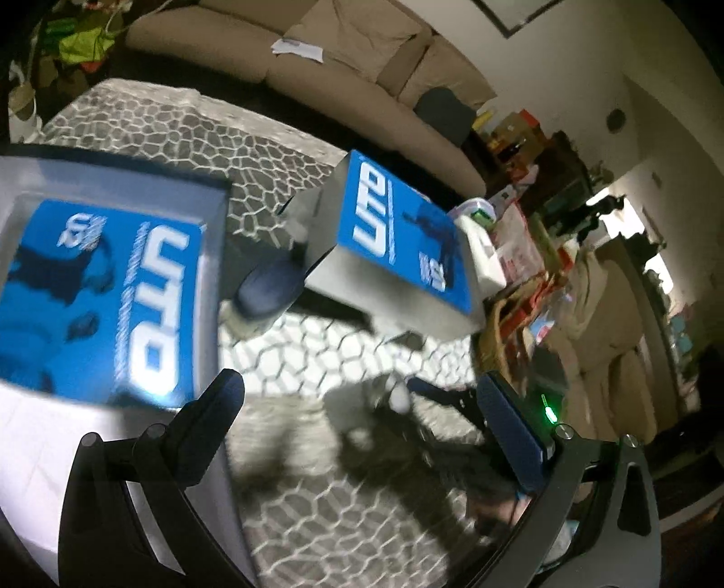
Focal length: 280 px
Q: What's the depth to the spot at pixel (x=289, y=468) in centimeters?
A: About 22.6 centimetres.
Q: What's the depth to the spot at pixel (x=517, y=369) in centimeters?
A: About 46.0 centimetres.
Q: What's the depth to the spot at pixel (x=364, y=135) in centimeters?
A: About 96.5 centimetres.
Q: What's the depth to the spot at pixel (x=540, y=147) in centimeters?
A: About 170.5 centimetres.
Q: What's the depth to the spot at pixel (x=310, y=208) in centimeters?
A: About 34.1 centimetres.
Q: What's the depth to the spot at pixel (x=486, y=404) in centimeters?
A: About 9.5 centimetres.
